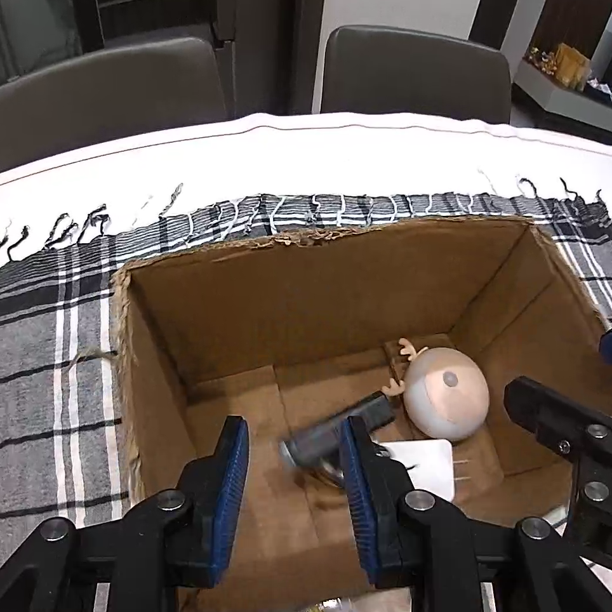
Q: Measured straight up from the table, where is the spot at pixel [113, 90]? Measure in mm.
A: 59 mm
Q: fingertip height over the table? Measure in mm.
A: 150 mm
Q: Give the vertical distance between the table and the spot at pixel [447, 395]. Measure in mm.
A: 46 mm
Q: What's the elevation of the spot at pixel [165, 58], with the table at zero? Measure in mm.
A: 89 mm
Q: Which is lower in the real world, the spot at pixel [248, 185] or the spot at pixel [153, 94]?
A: the spot at pixel [248, 185]
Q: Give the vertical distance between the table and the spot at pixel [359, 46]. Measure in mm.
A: 78 mm
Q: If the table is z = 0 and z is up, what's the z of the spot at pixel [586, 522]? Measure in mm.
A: 205 mm
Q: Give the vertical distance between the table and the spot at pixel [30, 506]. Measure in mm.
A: 0 mm
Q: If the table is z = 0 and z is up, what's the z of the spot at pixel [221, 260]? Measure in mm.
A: 145 mm
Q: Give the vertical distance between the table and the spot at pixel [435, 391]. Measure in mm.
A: 45 mm
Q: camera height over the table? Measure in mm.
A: 281 mm
